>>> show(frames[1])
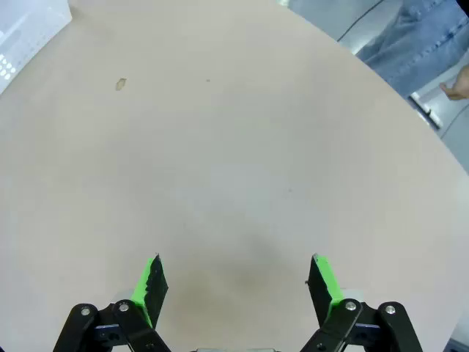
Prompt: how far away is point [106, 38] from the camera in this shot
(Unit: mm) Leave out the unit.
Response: 266

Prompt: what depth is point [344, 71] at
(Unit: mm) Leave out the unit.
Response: 303

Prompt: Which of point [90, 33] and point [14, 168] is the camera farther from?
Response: point [90, 33]

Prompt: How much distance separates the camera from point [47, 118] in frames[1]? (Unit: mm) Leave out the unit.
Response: 240

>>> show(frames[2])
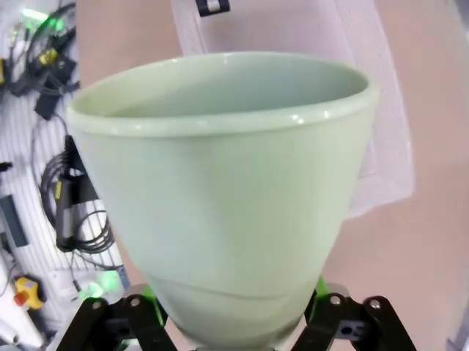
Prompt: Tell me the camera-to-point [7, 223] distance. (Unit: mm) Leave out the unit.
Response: 550

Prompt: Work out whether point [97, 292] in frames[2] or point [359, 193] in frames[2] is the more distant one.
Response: point [97, 292] in frames[2]

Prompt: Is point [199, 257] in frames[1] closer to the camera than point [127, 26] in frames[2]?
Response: Yep.

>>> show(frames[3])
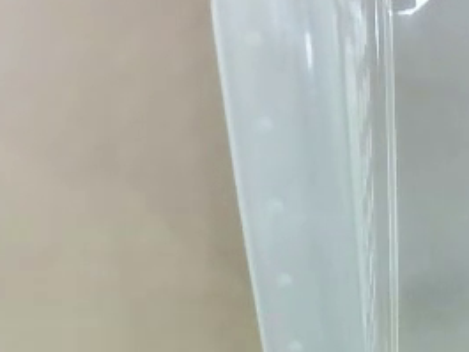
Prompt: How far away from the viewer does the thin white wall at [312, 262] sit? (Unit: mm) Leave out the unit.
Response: 79

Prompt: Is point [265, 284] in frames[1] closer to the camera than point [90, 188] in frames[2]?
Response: Yep.

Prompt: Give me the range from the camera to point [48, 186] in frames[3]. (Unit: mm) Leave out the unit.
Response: 177

